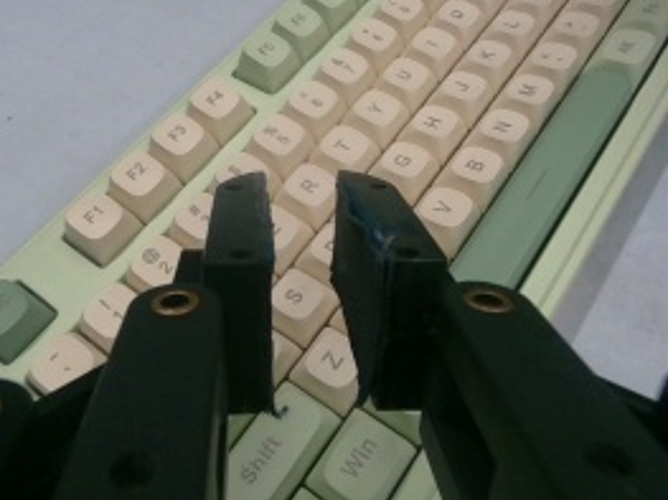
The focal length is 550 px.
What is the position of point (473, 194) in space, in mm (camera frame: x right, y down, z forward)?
(41, -17, 170)

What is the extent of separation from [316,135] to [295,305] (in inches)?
2.48

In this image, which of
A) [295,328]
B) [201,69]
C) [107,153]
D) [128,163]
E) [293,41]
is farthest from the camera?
[201,69]

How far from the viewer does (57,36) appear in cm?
27.2

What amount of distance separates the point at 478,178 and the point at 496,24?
74 millimetres

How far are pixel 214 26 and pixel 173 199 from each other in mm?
134

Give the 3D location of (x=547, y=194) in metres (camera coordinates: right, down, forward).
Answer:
(0.061, -0.016, 0.167)

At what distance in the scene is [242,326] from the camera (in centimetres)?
8.1

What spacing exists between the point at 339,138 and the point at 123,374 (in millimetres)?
130

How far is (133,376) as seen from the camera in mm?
61

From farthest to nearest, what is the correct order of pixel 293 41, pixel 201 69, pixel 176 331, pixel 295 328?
pixel 201 69 → pixel 293 41 → pixel 295 328 → pixel 176 331

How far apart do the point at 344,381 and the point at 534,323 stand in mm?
68

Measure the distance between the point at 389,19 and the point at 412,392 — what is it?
159 mm

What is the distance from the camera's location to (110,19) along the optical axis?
0.277 m

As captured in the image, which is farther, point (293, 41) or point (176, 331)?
point (293, 41)

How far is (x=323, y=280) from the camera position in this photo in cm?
15.4

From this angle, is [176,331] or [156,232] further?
[156,232]

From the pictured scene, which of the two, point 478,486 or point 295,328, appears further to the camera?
point 295,328

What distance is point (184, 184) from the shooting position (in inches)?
6.94

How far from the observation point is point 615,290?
18.1 cm

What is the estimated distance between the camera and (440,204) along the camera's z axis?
6.51 inches

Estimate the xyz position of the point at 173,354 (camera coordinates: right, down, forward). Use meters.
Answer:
(-0.020, 0.013, 0.065)

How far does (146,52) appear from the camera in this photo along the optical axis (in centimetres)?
26.1
